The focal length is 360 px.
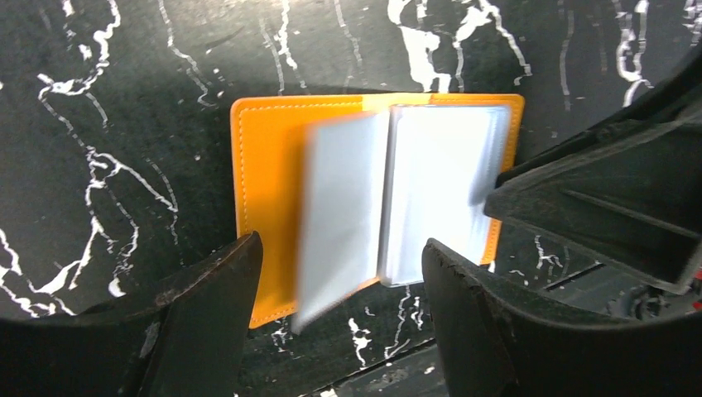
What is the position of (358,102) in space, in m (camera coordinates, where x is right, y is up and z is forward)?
(0.007, 0.046, 0.166)

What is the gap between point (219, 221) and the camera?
16.9 centimetres

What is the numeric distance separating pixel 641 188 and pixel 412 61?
0.109 m

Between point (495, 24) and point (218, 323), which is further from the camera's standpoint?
point (495, 24)

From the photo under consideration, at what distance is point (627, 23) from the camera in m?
0.202

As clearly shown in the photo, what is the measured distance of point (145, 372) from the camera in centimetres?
6.6

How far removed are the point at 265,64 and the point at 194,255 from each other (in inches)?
3.72

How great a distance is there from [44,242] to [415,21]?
7.45 inches

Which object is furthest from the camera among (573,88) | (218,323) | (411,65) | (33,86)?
(573,88)

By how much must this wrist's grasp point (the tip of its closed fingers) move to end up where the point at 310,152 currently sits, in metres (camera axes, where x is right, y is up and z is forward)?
(-0.013, 0.040, 0.010)

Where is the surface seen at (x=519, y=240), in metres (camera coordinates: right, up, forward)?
(0.116, -0.025, 0.237)

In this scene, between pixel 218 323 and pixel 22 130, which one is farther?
pixel 22 130

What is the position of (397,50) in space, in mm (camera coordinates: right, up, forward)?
(25, 71, 167)

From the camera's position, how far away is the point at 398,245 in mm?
193

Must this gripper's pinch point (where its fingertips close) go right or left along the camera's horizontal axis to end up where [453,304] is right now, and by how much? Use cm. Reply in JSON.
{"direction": "right", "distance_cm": 3.5}

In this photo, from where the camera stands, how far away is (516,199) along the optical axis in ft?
0.560

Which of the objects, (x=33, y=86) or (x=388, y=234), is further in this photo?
(x=388, y=234)

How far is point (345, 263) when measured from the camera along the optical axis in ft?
0.611

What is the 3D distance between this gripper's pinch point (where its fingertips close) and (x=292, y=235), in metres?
0.035

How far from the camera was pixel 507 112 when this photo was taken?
0.192 m

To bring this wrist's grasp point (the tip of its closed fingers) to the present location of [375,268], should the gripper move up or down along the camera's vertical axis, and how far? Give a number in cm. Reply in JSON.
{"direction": "down", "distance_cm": 1.9}

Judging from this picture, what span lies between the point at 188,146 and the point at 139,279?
0.068 m

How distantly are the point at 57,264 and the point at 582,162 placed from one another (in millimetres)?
228

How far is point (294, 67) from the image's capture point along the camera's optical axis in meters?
0.155

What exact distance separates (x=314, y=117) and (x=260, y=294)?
0.092m

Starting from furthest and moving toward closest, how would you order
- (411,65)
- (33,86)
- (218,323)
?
(411,65), (33,86), (218,323)

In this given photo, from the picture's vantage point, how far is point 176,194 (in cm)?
15.9
